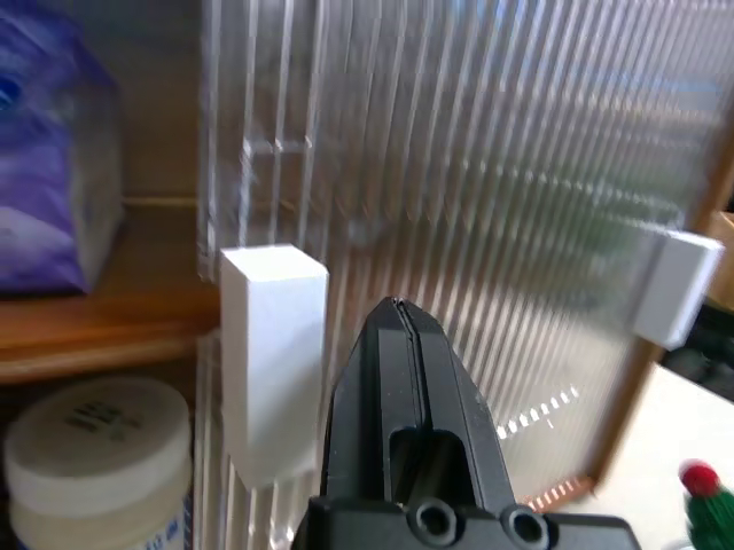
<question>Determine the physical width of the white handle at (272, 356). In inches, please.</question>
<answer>Around 0.8 in across.</answer>
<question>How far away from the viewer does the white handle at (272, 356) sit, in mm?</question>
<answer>I'd estimate 87 mm.</answer>
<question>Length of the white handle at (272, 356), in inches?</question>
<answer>Looks like 2.0 in.</answer>
